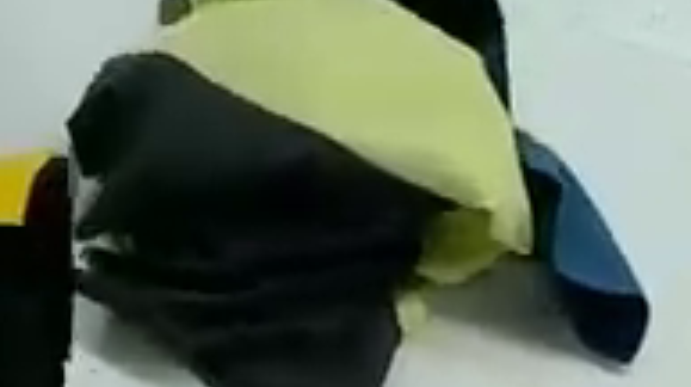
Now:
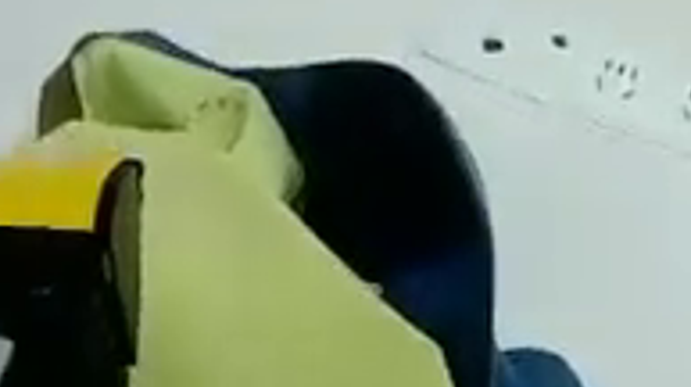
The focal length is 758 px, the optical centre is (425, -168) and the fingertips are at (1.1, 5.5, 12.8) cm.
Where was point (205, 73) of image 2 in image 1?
out of view
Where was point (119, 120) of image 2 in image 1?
out of view
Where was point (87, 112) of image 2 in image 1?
[199, 14]
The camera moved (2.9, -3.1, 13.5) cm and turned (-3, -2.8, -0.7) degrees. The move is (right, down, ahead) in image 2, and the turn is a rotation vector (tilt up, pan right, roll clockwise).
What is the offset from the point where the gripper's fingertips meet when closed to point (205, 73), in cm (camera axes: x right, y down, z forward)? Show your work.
In image 1: out of view, so can't triangulate
Depth ≈ 22.8 cm
Right of the camera ≈ -7.1 cm
Down from the camera ≈ 7.7 cm
From the fingertips = (right, down, depth) - fingertips = (-7.1, 7.7, 22.8) - (1.1, 5.5, 12.8) = (-8.2, 2.2, 10.0) cm
Is that point where the fingertips would close? no
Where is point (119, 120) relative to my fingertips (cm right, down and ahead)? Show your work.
In image 1: out of view, so can't triangulate
Depth ≈ 24.4 cm
Right of the camera ≈ -11.1 cm
Down from the camera ≈ 10.4 cm
From the fingertips = (right, down, depth) - fingertips = (-11.1, 10.4, 24.4) - (1.1, 5.5, 12.8) = (-12.2, 4.9, 11.6) cm
Is that point where the fingertips would close? no
